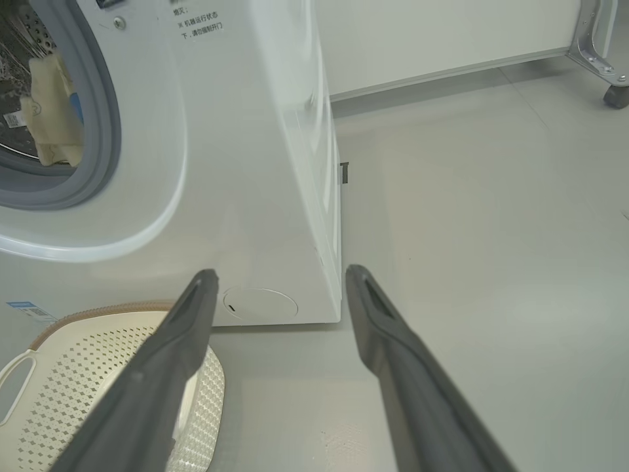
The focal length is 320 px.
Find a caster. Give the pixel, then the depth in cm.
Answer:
(620,92), 70.1 cm

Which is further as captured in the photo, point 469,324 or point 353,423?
point 469,324

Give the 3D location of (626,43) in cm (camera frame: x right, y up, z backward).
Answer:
(82.9, 51.1, -87.8)

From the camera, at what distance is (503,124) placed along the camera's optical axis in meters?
0.77

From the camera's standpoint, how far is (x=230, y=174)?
0.28 metres

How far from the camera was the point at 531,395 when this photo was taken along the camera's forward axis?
407mm

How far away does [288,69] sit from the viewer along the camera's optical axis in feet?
0.86

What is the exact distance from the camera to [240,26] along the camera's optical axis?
199 millimetres

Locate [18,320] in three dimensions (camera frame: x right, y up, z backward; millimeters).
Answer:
(-670, -193, -654)

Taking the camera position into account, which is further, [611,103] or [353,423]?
[611,103]

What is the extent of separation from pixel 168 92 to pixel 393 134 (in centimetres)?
67.8

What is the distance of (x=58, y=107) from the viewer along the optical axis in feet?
1.14

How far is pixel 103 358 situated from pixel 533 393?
0.62 meters

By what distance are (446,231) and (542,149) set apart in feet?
0.97

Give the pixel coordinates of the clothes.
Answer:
[54,111]

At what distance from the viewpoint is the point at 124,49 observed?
225 mm

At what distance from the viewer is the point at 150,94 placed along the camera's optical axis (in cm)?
25.1

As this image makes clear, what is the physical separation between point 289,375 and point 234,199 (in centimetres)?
29.4

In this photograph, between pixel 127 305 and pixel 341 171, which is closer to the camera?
pixel 127 305
